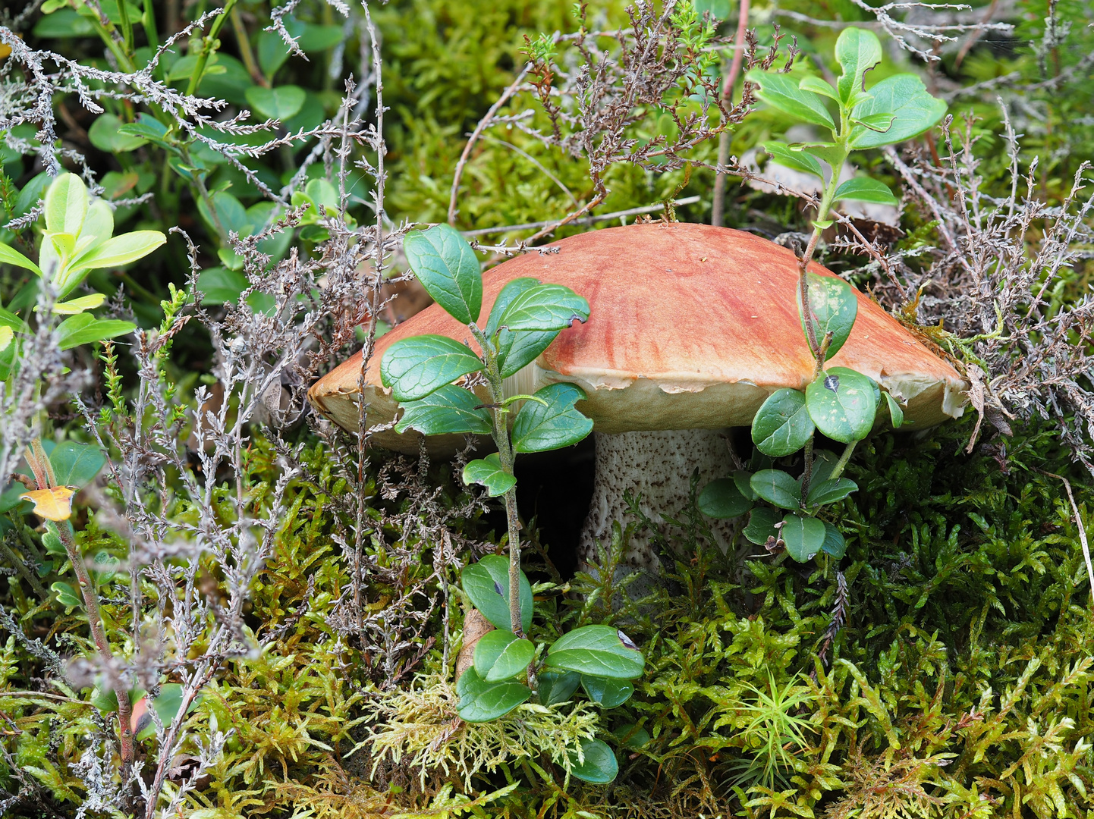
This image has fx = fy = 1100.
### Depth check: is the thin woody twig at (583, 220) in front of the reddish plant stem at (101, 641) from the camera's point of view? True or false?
false

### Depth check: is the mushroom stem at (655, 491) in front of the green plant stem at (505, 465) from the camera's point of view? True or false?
false

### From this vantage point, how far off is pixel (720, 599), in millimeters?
238 mm

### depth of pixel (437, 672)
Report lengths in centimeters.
22.9 cm

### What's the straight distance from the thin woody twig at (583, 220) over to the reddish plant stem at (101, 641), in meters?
0.163 m

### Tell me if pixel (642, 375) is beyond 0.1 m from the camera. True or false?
true

